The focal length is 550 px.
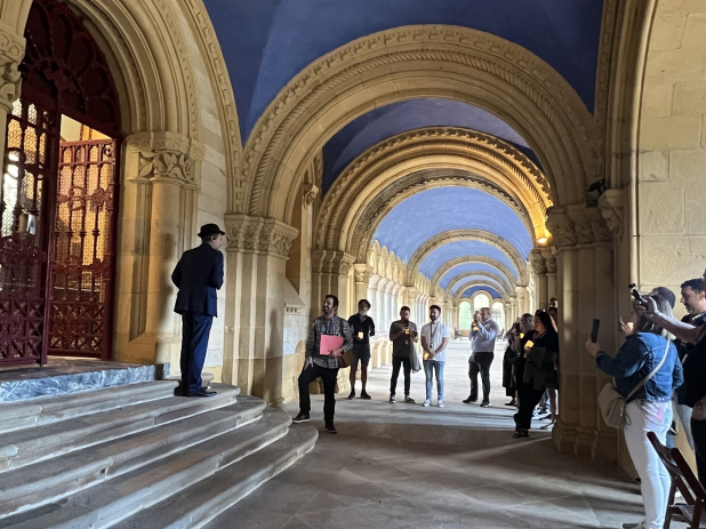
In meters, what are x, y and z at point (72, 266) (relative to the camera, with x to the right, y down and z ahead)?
(-2.88, 0.02, 5.49)

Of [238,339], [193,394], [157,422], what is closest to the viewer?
[157,422]

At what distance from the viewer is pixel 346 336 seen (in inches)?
244

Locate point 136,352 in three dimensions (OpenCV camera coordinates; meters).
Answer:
(-2.11, 0.86, 5.25)

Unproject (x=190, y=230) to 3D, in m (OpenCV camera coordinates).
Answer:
(-1.71, -0.36, 5.72)

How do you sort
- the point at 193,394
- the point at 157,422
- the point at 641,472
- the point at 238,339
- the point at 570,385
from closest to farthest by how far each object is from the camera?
1. the point at 641,472
2. the point at 157,422
3. the point at 193,394
4. the point at 570,385
5. the point at 238,339

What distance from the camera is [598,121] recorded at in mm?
5755

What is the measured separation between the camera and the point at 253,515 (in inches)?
131

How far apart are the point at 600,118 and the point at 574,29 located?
97 centimetres

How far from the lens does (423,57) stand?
6.90 m

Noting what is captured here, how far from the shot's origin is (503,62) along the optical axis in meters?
6.52

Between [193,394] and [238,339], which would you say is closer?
[193,394]

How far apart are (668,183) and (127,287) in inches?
195

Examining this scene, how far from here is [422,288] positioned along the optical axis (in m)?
25.0

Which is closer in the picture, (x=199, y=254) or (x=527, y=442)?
(x=199, y=254)

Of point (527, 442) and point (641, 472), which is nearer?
point (641, 472)

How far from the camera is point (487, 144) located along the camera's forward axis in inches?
417

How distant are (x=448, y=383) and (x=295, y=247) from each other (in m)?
5.12

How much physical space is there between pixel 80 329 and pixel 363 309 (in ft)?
14.1

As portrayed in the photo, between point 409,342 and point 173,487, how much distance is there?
5.96 meters

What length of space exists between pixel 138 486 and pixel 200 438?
3.66 ft

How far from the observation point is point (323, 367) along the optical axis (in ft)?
19.8

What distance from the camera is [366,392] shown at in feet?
30.7
